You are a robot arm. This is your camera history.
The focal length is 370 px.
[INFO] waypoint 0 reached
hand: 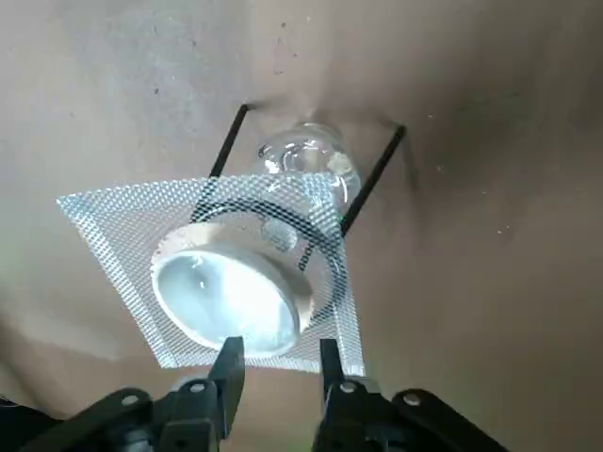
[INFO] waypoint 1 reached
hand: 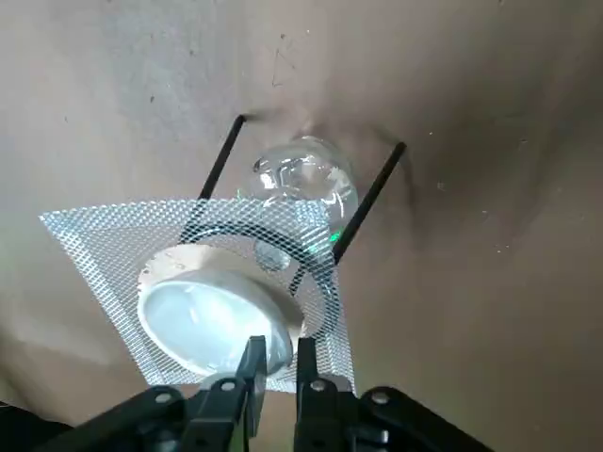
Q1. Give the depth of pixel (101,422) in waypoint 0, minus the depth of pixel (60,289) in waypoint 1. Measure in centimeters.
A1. -35.1 centimeters

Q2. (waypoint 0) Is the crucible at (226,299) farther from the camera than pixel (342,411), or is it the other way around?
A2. the crucible at (226,299)

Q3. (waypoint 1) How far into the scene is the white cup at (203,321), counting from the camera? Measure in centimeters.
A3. 15.9 centimeters

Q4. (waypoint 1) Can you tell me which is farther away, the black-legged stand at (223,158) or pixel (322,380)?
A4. the black-legged stand at (223,158)

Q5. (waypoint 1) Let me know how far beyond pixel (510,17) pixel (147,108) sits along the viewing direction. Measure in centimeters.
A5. 8.4 centimeters

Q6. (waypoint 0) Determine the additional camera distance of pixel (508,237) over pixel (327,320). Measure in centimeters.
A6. 9.2 centimeters

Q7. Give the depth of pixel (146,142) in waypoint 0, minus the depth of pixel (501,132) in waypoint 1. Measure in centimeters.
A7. 8.1 centimeters

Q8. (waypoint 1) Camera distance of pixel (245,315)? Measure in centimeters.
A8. 15.2 centimeters

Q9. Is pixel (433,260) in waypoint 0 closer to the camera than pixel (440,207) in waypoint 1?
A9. no

